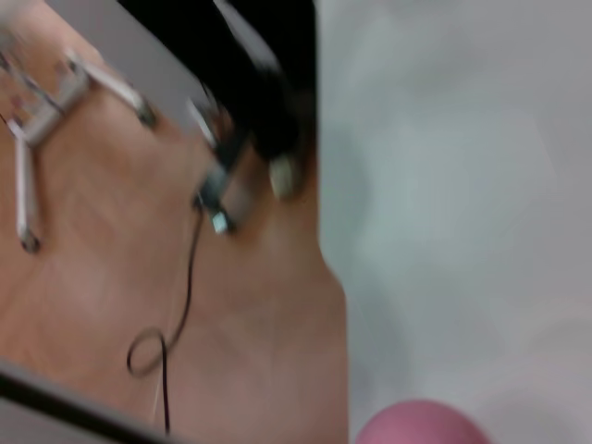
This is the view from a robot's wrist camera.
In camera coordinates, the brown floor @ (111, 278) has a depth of 216.8 centimeters.
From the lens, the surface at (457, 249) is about 42.0 centimeters away.
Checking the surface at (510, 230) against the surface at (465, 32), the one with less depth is the surface at (510, 230).
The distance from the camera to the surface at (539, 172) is 41.9 centimeters.
